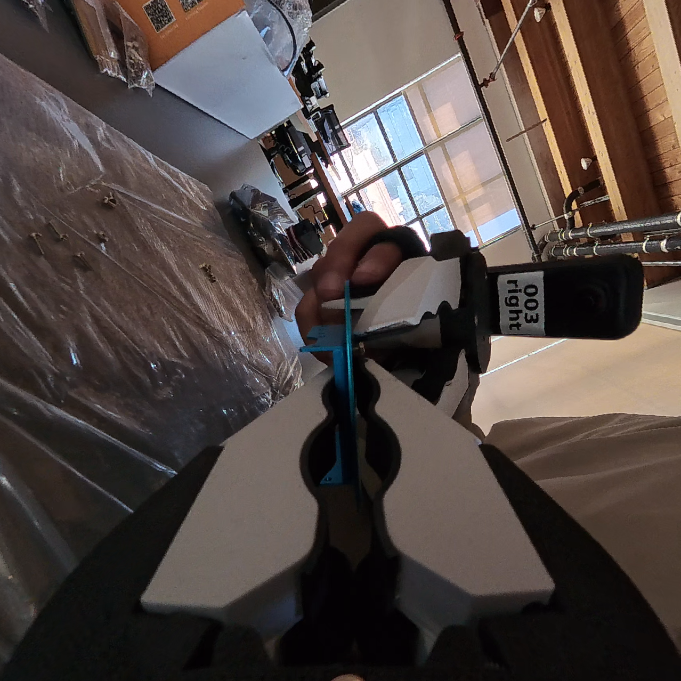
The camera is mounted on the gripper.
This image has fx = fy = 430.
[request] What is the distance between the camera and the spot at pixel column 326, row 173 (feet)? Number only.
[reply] 8.0
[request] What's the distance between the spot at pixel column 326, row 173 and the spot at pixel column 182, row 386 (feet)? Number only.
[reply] 7.9
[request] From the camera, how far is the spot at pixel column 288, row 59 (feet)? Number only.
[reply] 1.8
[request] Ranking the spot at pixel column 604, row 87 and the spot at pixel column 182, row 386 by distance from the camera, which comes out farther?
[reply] spot at pixel column 604, row 87
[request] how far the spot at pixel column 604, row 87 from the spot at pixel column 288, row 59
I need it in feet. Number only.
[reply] 16.1
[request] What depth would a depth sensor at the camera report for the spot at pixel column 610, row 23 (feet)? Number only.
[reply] 13.8
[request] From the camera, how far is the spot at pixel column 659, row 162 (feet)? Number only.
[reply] 13.7
